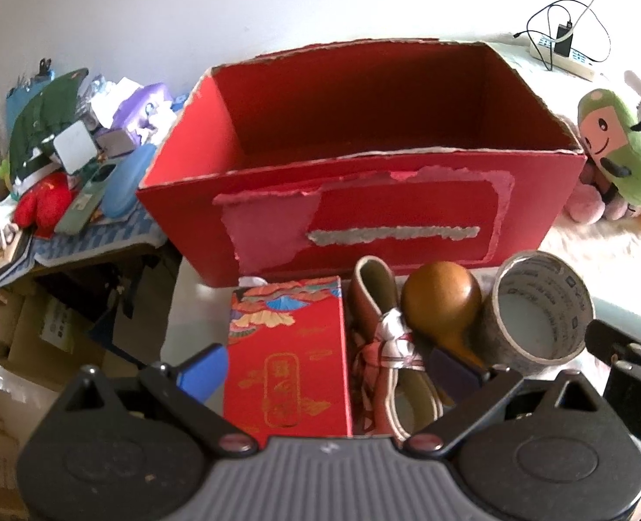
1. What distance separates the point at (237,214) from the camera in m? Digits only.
0.200
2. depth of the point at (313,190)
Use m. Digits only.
0.178
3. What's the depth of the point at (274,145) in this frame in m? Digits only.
0.382
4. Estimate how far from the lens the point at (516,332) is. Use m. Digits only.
0.213
